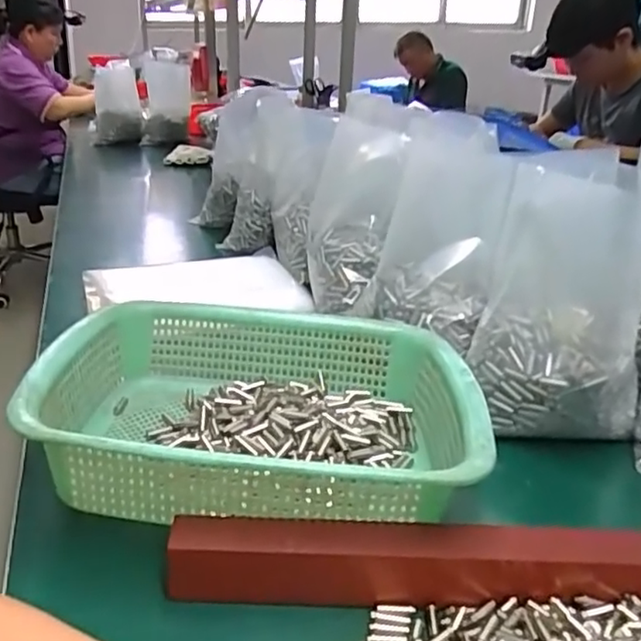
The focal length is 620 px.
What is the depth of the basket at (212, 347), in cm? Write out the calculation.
Edges: (7, 411), (490, 414)
Physical span ~ 35.6 cm
Apparent span = sqrt((490 - 7)**2 + (414 - 411)**2) = 483 px
Depth = focal length * physical span / apparent span = 620 * 35.6 / 483 = 45.7 cm
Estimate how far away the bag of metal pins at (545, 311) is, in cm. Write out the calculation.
Edges: (564, 154), (547, 436)
Physical span ~ 23.2 cm
Apparent span = sqrt((564 - 547)**2 + (436 - 154)**2) = 283 px
Depth = focal length * physical span / apparent span = 620 * 23.2 / 283 = 50.8 cm
